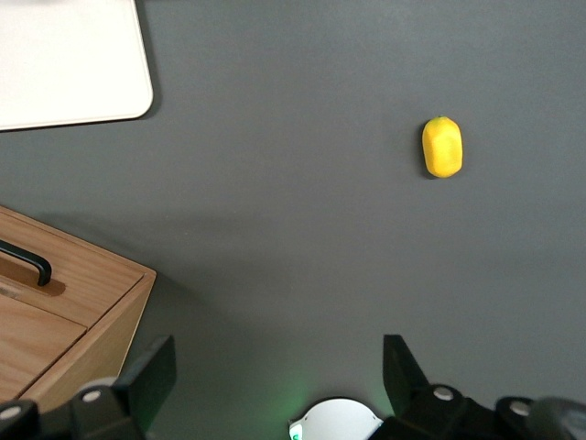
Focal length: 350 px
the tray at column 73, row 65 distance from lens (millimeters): 474
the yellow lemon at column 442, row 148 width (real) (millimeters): 50
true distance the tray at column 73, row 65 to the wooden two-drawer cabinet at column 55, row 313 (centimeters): 32.6
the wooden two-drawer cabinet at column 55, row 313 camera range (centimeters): 40.6
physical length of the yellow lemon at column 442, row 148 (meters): 0.081
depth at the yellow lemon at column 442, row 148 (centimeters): 45.7
